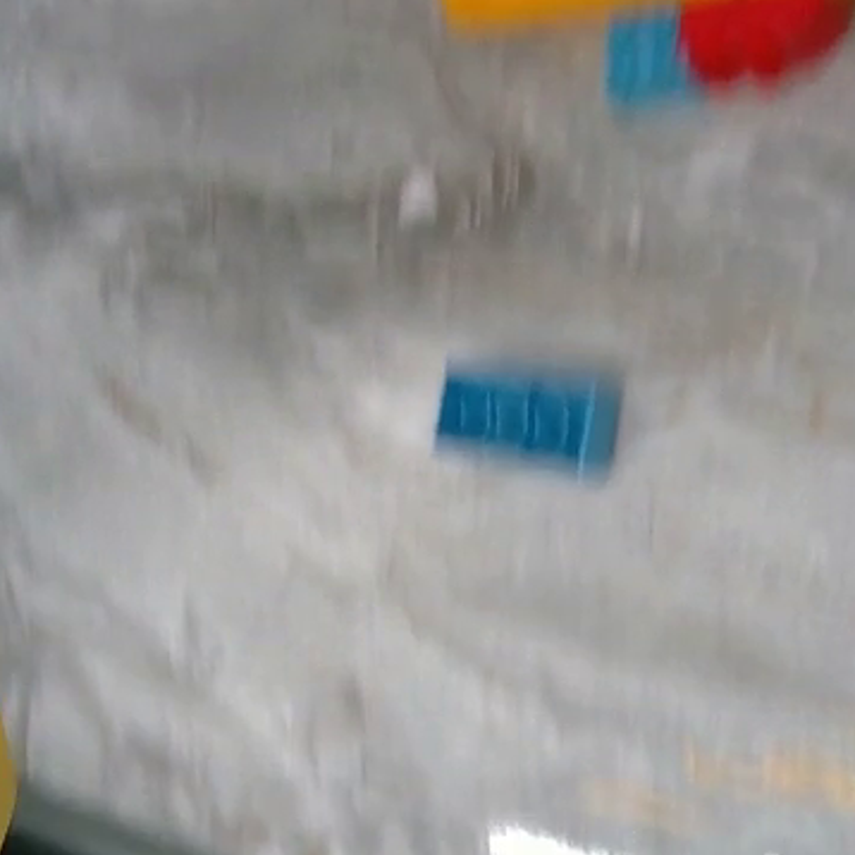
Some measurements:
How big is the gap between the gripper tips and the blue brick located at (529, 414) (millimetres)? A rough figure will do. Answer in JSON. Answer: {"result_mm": 240}
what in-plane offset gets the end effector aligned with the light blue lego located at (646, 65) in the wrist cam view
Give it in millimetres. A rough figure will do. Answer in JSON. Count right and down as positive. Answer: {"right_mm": 71, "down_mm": -32}
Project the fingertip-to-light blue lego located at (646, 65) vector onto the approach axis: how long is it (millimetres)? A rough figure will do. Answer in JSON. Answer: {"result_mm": 275}
